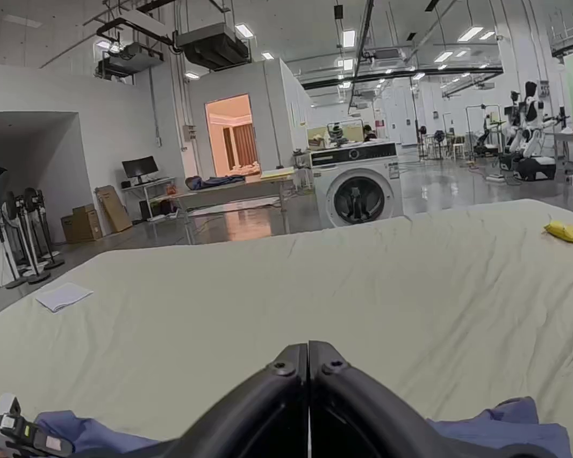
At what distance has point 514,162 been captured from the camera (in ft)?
12.670

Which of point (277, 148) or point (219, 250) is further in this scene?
point (277, 148)

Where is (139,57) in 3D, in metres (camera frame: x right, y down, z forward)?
(-3.090, -3.434, 5.181)

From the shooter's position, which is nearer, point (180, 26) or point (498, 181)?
point (498, 181)

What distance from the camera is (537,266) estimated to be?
52.7cm

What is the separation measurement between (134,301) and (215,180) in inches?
56.16

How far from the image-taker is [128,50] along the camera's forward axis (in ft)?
16.077

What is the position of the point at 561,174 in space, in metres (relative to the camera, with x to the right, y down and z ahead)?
(4.585, -0.869, 3.662)

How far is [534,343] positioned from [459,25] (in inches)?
367.39

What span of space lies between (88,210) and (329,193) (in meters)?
4.706

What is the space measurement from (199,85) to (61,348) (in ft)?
24.141

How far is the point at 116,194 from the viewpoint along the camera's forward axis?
210.51 inches

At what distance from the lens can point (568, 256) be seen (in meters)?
0.515

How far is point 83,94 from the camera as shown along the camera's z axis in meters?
4.601

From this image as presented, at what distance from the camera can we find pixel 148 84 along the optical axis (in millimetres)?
6149

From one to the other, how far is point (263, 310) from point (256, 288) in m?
0.116

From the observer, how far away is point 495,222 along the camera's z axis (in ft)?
2.758

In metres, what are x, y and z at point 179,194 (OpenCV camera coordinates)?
(-0.747, -0.235, 2.041)

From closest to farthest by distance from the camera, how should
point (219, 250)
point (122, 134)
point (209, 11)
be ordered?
point (219, 250) → point (122, 134) → point (209, 11)

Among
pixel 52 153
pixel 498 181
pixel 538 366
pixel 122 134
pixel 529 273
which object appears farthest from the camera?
pixel 122 134

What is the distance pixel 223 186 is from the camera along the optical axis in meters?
1.973

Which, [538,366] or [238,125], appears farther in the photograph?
[238,125]

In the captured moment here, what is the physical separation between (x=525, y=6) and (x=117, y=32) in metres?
8.856
